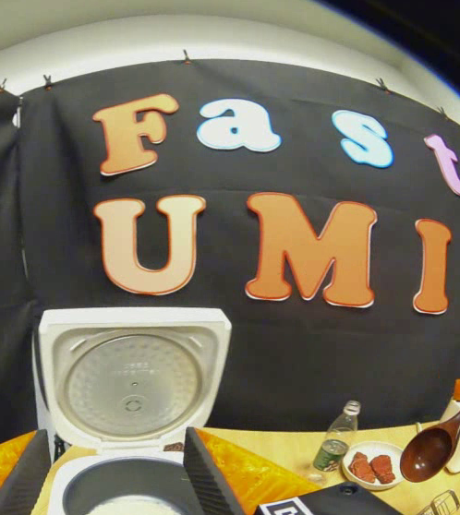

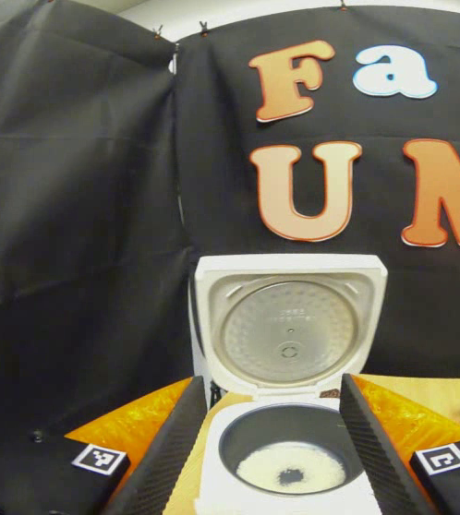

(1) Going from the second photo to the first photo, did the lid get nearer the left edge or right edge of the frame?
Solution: left edge
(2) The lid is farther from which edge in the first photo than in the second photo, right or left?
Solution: right
